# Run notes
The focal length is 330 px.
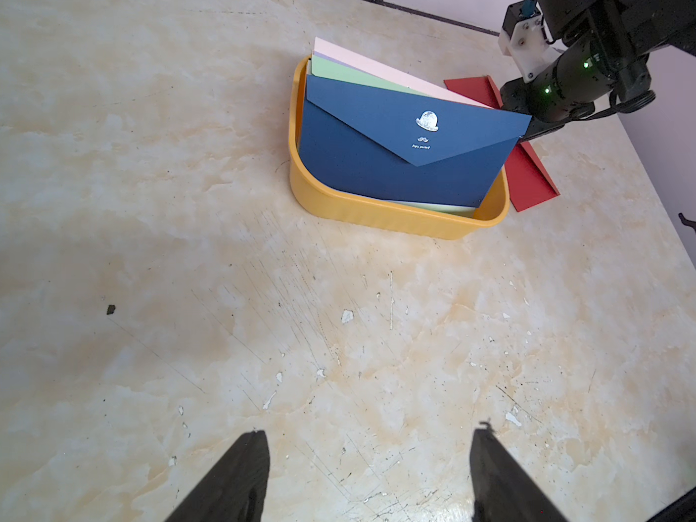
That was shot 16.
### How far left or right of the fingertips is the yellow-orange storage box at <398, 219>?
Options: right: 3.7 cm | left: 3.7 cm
right: 3.7 cm

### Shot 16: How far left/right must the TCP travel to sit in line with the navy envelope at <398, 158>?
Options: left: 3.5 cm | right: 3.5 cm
right: 3.5 cm

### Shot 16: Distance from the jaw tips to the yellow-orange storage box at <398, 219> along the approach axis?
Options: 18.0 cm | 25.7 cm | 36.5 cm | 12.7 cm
25.7 cm

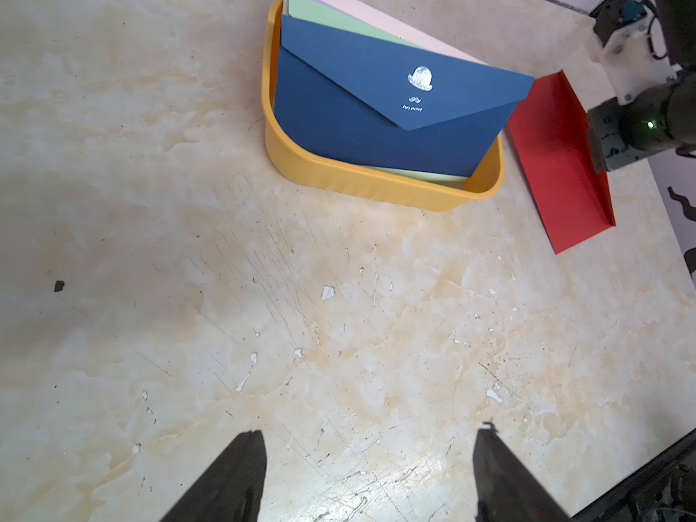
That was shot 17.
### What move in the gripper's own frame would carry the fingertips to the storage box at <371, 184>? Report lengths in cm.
Right: 0.9 cm / up: 1.2 cm / forward: 23.4 cm

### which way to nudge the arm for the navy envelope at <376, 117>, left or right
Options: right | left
right

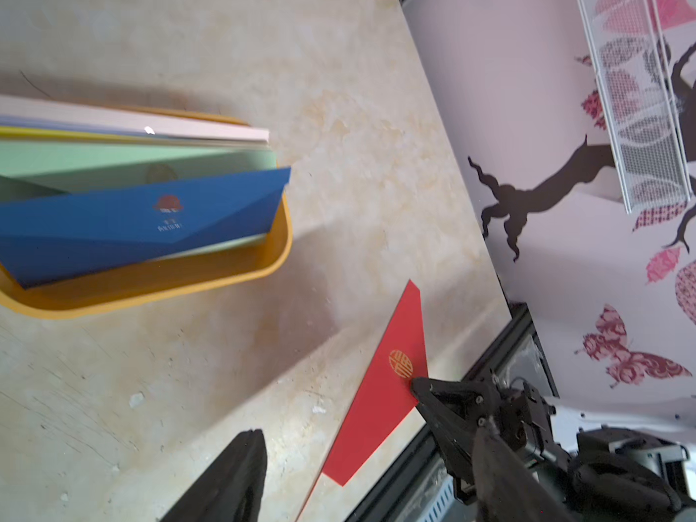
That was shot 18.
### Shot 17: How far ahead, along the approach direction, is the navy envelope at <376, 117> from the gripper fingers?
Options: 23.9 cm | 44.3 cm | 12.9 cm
23.9 cm

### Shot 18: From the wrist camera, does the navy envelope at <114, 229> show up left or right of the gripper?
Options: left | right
left

